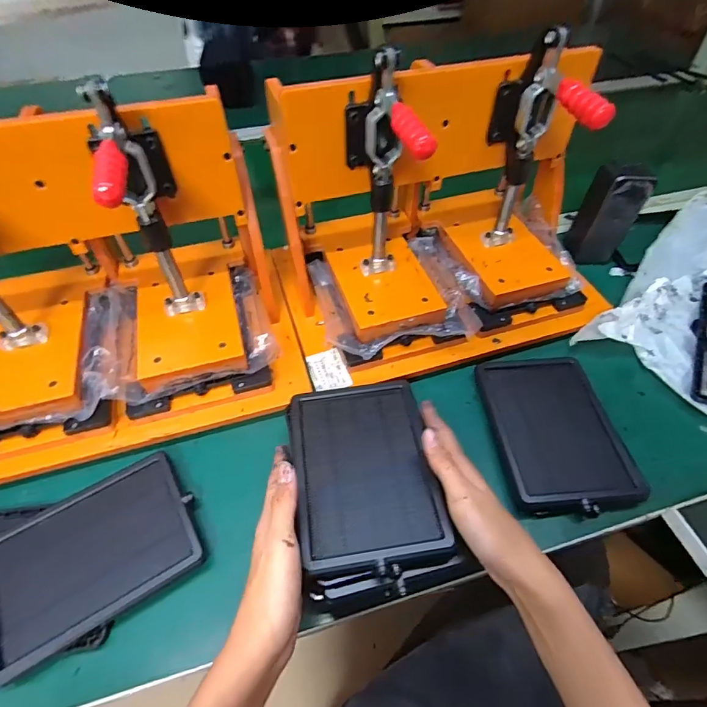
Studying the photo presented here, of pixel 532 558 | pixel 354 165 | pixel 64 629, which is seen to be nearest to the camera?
pixel 532 558

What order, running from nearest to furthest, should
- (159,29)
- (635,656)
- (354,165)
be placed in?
(354,165), (635,656), (159,29)

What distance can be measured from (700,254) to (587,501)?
16.29 inches

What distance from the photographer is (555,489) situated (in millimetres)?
398

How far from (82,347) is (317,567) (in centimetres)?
33.0

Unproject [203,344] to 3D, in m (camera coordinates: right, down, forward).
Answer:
(-0.156, -0.010, 0.448)

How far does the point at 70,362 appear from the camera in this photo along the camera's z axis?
43.0 cm

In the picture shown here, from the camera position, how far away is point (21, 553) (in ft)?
1.21

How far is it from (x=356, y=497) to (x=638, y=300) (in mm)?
417

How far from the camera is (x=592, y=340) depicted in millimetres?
491

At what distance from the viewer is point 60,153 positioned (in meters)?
0.40

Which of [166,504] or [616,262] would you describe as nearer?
[166,504]

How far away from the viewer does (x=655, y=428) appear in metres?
0.45

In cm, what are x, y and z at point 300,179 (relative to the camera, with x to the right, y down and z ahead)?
(-5.4, -17.7, 43.8)

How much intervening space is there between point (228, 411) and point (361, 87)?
0.33 meters

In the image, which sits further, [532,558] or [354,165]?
[354,165]

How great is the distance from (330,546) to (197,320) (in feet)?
0.91

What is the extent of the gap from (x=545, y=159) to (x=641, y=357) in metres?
0.26

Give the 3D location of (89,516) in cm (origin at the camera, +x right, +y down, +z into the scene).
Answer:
(-23.9, 14.8, 39.1)

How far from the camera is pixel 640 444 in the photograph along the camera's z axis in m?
0.45

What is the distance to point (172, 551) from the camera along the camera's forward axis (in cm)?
37.2

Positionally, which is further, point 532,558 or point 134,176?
point 134,176

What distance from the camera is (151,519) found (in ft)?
1.27
